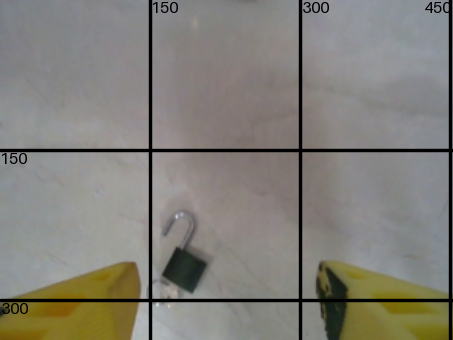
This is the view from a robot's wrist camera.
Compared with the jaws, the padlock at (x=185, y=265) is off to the left.
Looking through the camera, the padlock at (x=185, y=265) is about 10 inches away.
